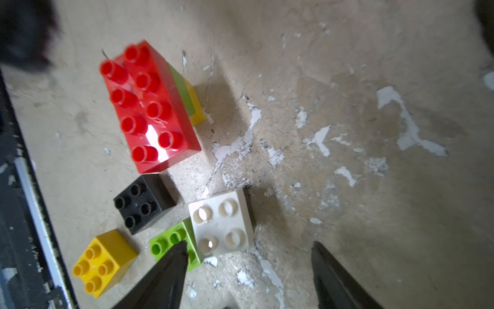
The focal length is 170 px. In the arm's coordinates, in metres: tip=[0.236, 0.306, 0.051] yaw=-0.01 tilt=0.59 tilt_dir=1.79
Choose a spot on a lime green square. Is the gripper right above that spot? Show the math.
Lime green square: at (181, 232)
Spot straight below the gripper: (248, 248)
Gap right in the picture ≈ -0.051 m
Gap up in the picture ≈ 0.000 m
Picture right, in the arm's axes = (cos(yaw), sin(yaw)) = (cos(-0.01), sin(-0.01)) = (1.000, -0.010)
Picture up, in the arm's axes = (-sin(yaw), cos(yaw)) = (0.010, 1.000)
Move = gap right · picture right + gap up · picture up = -0.051 · (1.000, -0.010) + 0.000 · (0.010, 1.000) = (-0.051, 0.001) m
Goal = tip + move = (0.236, 0.306) + (-0.051, 0.001) = (0.185, 0.307) m
Length of the move = √((-0.051)² + 0.001²) = 0.051 m
Lined up (within 0.02 m)? 0.051 ≥ 0.02, so no
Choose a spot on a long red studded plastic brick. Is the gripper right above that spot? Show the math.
Long red studded plastic brick: at (157, 129)
Spot straight below the gripper: (248, 248)
Gap right in the picture ≈ -0.048 m
Gap up in the picture ≈ 0.063 m
Picture right, in the arm's axes = (cos(yaw), sin(yaw)) = (cos(-0.01), sin(-0.01)) = (1.000, -0.010)
Picture up, in the arm's axes = (-sin(yaw), cos(yaw)) = (0.010, 1.000)
Move = gap right · picture right + gap up · picture up = -0.048 · (1.000, -0.010) + 0.063 · (0.010, 1.000) = (-0.047, 0.063) m
Goal = tip + move = (0.236, 0.306) + (-0.047, 0.063) = (0.189, 0.369) m
Length of the move = √((-0.047)² + 0.063²) = 0.079 m
Lined up (within 0.02 m)? 0.079 ≥ 0.02, so no
